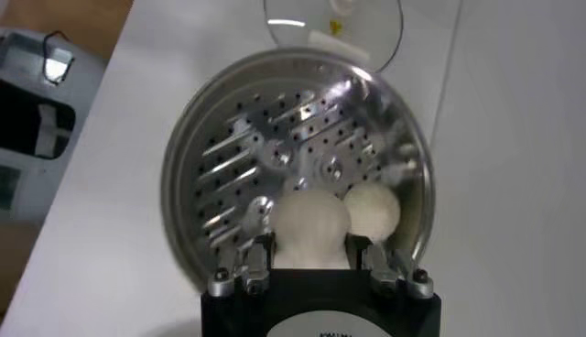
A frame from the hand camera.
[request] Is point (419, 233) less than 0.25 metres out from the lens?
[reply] no
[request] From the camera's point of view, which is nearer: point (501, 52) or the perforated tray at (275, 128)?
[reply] the perforated tray at (275, 128)
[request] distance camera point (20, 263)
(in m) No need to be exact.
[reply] 0.96 metres
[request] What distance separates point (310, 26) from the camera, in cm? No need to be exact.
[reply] 57 centimetres
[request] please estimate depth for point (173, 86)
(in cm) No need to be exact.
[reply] 50 centimetres
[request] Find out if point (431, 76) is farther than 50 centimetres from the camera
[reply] yes
